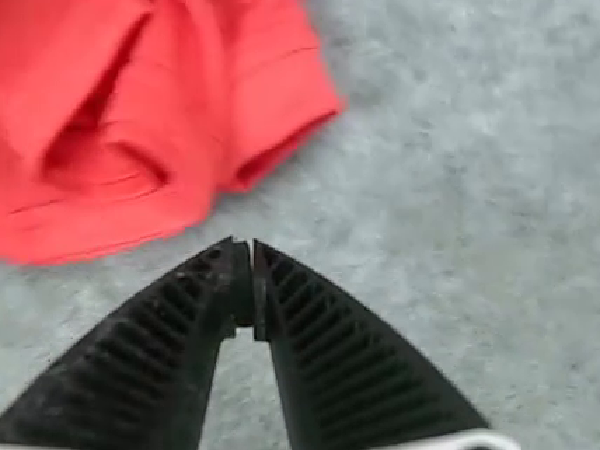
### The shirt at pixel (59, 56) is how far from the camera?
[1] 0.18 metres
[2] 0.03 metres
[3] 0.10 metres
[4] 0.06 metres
[1]

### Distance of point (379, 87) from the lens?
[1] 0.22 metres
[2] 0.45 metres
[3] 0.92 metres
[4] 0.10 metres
[1]

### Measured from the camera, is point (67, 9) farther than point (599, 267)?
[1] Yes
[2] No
[2]

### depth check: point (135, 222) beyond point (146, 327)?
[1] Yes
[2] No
[1]

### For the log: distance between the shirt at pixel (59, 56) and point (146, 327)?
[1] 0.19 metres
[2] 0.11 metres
[2]

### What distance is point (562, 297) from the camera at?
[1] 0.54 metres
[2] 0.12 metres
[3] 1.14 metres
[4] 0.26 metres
[4]

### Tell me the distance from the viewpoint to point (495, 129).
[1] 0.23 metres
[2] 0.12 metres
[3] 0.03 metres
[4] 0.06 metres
[1]

